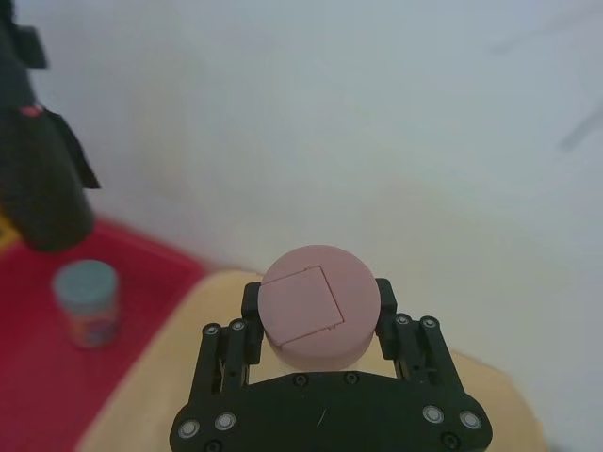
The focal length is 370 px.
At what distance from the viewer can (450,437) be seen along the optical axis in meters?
0.10

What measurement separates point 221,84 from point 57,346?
11.56 inches

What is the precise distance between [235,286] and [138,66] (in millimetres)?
228

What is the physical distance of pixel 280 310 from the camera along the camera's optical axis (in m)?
0.15

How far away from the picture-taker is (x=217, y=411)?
104 millimetres

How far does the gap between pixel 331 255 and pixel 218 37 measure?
206mm

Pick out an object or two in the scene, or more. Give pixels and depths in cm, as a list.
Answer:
- pink-lidded jar (317, 306): 15.2 cm

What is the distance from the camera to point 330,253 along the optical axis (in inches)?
6.48

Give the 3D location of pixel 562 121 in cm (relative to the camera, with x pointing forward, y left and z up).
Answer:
(23.4, -16.6, 6.7)

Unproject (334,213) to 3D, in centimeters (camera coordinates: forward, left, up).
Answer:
(33.8, -2.9, 1.2)

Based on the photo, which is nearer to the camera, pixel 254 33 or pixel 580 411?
pixel 254 33

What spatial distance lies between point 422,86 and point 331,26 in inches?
2.93

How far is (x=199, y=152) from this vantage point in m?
0.34

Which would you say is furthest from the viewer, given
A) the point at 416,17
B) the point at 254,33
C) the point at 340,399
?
the point at 254,33

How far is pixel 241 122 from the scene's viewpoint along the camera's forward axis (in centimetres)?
31.4

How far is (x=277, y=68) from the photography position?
277mm

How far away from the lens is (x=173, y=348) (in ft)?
1.13

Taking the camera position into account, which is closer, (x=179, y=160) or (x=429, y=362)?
(x=429, y=362)
